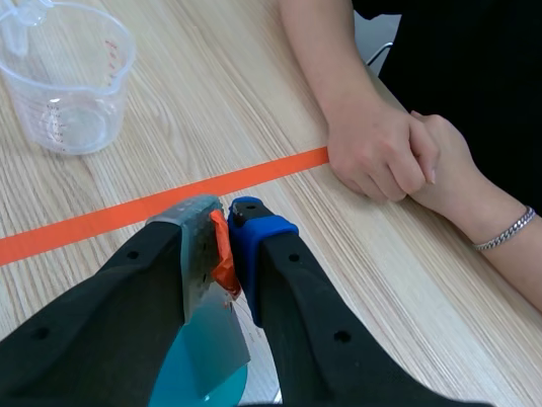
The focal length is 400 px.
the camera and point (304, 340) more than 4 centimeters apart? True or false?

true

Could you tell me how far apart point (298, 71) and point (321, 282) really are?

It's about 44.2 centimeters.

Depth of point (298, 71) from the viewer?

Depth: 48.5 centimeters.

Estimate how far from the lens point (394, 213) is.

About 41.0 centimeters.

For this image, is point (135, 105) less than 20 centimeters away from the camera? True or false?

false

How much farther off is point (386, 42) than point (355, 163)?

Something like 42.3 centimeters.

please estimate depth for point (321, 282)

It's about 8.1 centimeters away.

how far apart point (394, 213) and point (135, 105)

I'd say 27.8 centimeters.

